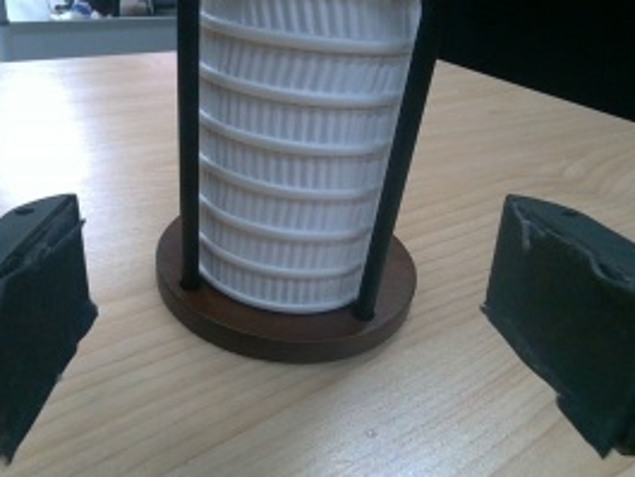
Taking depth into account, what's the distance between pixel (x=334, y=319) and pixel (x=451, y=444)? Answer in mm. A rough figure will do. 54mm.
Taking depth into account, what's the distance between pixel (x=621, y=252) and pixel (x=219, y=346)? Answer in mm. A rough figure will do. 132mm.
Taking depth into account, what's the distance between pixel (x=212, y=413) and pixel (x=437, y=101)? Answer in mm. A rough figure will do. 390mm.
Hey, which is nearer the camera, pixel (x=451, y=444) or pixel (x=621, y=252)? Pixel (x=621, y=252).
